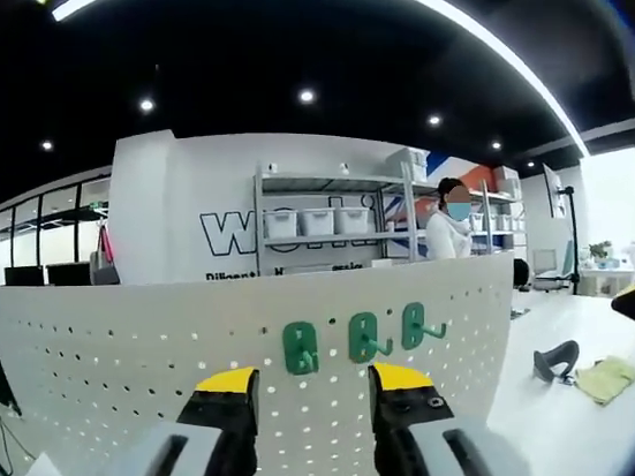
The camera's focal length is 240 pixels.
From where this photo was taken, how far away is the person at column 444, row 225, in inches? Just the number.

53.1

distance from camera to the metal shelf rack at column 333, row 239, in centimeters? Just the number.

214.7

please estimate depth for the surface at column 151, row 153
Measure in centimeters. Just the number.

204.6

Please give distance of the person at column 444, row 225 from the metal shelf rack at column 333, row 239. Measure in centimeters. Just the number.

102.4

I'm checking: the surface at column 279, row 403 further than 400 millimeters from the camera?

No.

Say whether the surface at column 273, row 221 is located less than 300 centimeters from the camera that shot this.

Yes.

